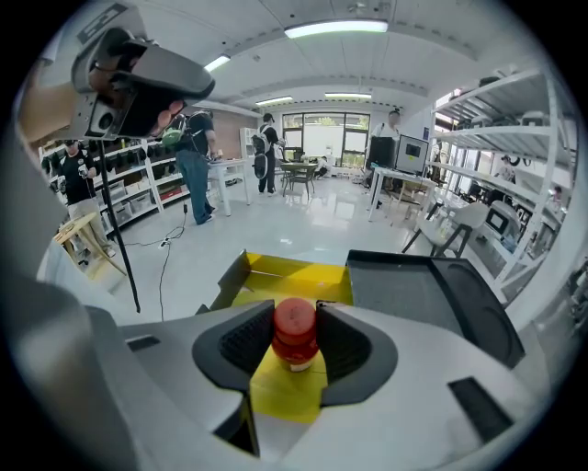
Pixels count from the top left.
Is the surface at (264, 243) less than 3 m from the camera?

yep

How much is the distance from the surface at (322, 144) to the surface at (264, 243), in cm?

529.1 cm

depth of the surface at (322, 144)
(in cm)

505.2 cm

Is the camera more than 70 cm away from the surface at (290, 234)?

yep

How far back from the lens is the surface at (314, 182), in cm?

424.0 cm

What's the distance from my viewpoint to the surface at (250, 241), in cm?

156.9 cm

